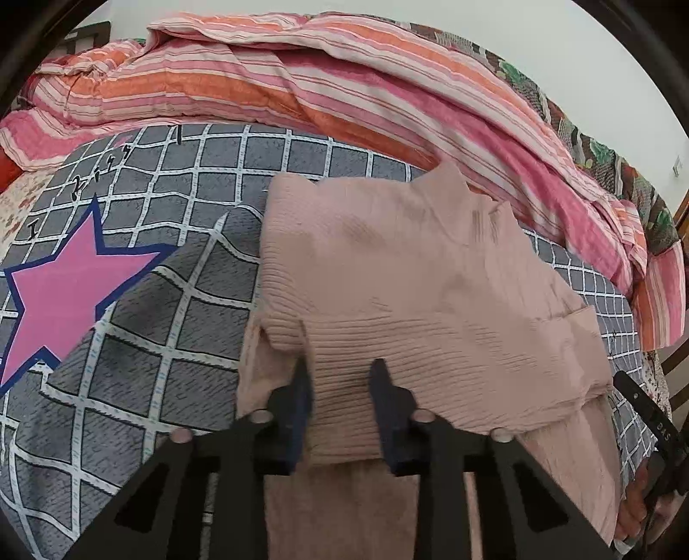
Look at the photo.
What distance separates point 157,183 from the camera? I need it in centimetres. Depth: 18 centimetres.
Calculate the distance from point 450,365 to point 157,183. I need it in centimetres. The distance is about 26 centimetres.
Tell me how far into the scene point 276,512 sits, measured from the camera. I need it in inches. It's roughly 3 inches from the lens.
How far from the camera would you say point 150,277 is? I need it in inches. That's 4 inches.
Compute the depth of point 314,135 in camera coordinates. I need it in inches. Around 9 inches.
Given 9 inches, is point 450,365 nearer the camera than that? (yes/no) yes
